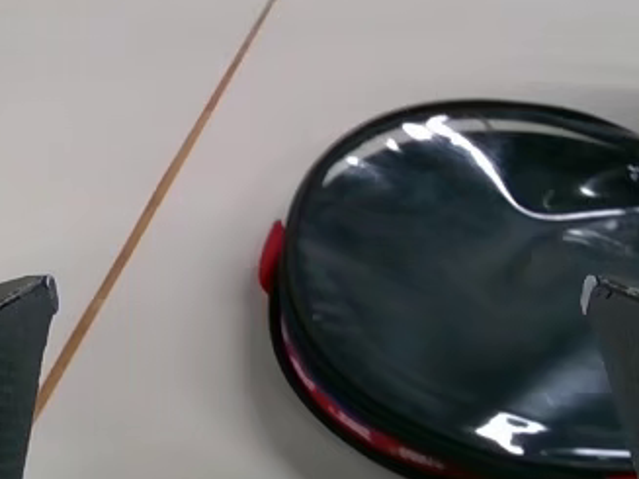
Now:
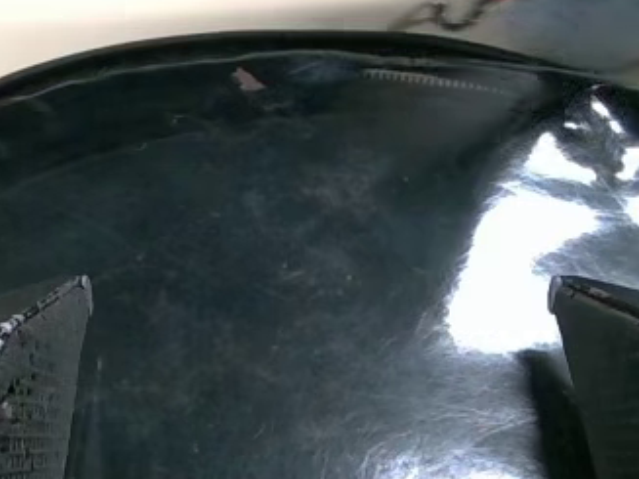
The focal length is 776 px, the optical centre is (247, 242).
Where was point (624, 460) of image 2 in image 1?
on the gripper
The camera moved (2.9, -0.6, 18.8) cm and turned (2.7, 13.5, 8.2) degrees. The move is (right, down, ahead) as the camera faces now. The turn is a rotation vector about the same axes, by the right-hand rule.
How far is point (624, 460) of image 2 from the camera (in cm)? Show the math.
Same point in image 1: it moves with the camera, so can't triangulate
Depth ≈ 8.0 cm
